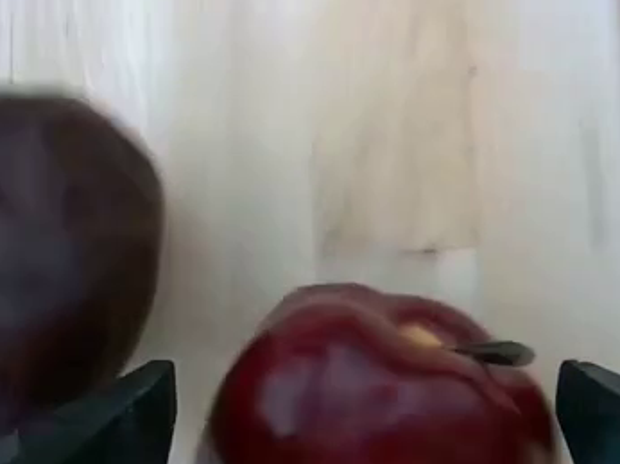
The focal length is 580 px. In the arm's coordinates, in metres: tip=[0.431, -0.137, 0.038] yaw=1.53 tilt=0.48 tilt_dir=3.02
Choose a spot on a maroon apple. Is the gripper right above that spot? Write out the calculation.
Maroon apple: pixel (370, 438)
Where the gripper would land: (370, 385)
Offset right in the image ≈ -0.003 m
Offset up in the image ≈ -0.008 m
Image right, in the arm's axes = (cos(yaw), sin(yaw)) = (cos(1.53), sin(1.53)) = (0.041, 0.999)
Image up, in the arm's axes = (-sin(yaw), cos(yaw)) = (-0.999, 0.041)
Move = offset right × image right + offset up × image up = -0.003 × (0.041, 0.999) + (-0.008) × (-0.999, 0.041) = (0.008, -0.003) m
Target = tip + move = (0.431, -0.137) + (0.008, -0.003) = (0.439, -0.140) m
Length of the move = √(0.008² + (-0.003)²) = 0.009 m
Lined up (within 0.02 m)? 0.009 < 0.02, so yes
